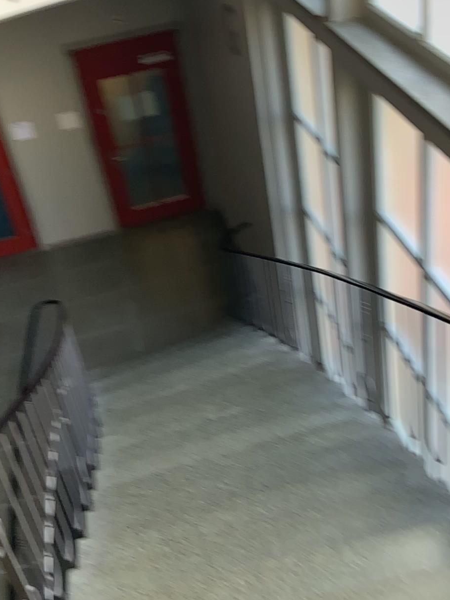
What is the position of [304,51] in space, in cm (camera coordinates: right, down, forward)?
(49, -153, 482)

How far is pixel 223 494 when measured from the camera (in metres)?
3.87

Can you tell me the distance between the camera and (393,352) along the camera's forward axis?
13.7 ft

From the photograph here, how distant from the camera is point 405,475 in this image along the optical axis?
367 centimetres

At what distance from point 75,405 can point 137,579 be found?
1176mm

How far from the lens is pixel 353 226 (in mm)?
4948

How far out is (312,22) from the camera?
4381 mm

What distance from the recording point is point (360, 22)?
3943 mm

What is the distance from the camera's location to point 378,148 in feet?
14.6

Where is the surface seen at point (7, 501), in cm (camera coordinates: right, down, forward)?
(-71, 66, 265)

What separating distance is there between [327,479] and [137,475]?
1.13 meters

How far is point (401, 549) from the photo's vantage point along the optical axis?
293 cm

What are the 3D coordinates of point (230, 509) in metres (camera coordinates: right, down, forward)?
(0.03, 0.95, 3.67)

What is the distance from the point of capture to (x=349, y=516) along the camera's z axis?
10.9 ft
